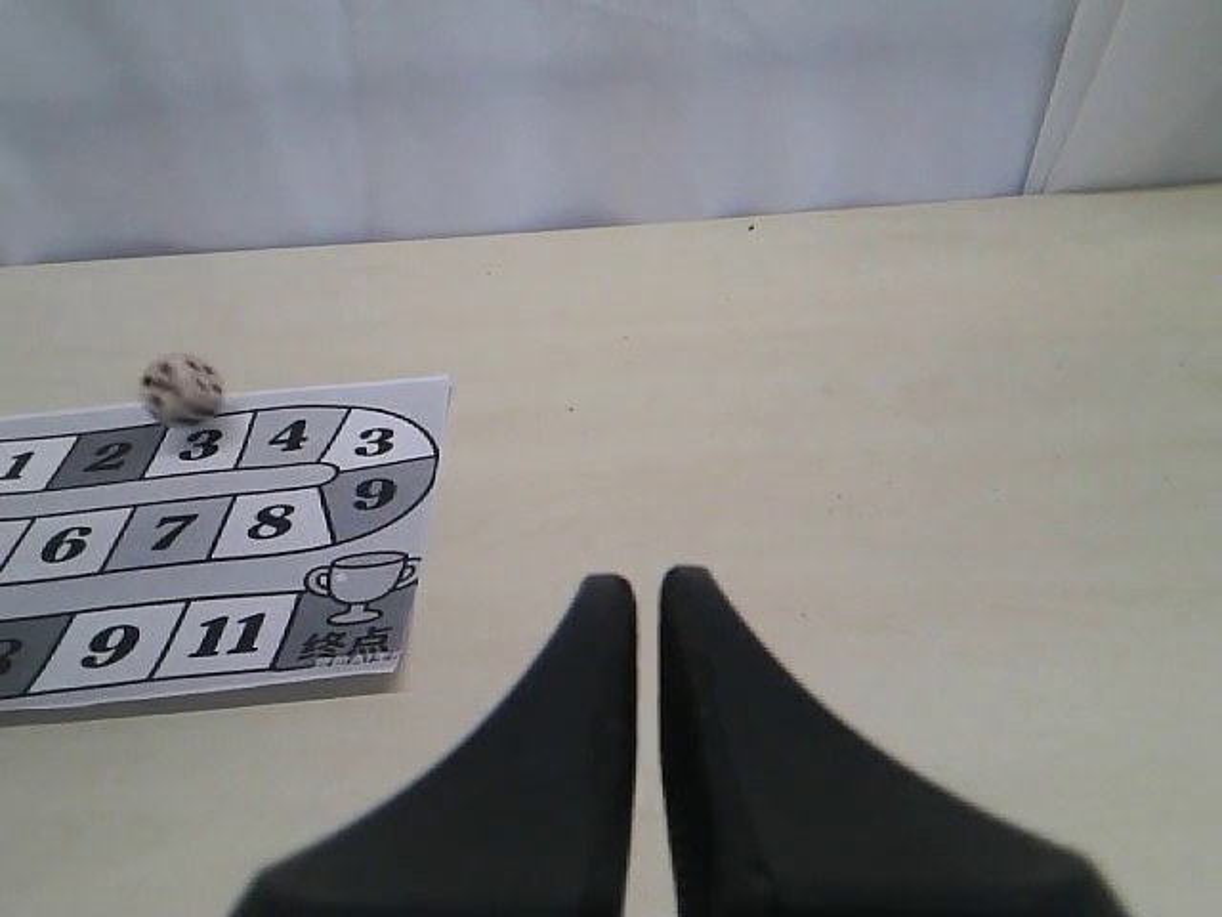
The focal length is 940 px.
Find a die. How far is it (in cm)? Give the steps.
Position in the image: (182, 386)
Edges: (181, 354), (181, 425)
Size in the image = 425 - 354 = 71 px
True size ≈ 3.9 cm
Distance = focal length * true size / size in the image = 940 * 3.9 / 71 = 51.6 cm
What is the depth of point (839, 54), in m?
0.614
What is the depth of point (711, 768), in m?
0.071
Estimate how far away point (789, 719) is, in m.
0.079
